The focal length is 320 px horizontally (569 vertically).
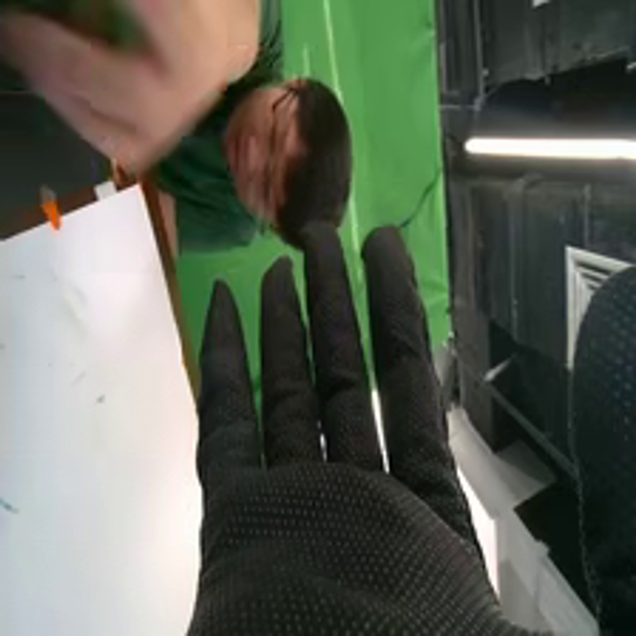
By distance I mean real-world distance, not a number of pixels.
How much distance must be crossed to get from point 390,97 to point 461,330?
9.942 ft

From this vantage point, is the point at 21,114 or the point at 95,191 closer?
the point at 21,114

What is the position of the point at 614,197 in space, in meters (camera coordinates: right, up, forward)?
(1.966, 0.446, 2.131)

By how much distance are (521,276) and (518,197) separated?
42.6 centimetres

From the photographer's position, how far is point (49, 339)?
21.8 centimetres

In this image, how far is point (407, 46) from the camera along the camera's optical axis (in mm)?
1580

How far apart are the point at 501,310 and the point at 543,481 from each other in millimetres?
1075

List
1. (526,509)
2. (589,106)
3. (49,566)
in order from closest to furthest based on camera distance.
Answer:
1. (49,566)
2. (589,106)
3. (526,509)

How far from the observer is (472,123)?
3390 mm

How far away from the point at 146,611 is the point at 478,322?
13.490ft

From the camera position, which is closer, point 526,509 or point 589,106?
point 589,106

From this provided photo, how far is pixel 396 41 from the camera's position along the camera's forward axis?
1561 millimetres

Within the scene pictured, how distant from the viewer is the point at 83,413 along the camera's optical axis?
239 millimetres

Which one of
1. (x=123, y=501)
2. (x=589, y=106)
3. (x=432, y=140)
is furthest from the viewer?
(x=589, y=106)

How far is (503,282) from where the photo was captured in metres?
3.247

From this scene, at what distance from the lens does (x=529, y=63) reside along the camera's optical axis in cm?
252.3

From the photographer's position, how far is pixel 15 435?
0.180 meters

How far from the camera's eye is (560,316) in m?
2.669

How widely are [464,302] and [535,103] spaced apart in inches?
62.10

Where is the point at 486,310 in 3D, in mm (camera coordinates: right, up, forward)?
(1847, 29, 3562)

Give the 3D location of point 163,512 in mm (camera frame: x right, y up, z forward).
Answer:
(-165, -115, 332)

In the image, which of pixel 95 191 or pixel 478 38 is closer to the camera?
pixel 95 191

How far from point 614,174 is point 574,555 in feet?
5.898
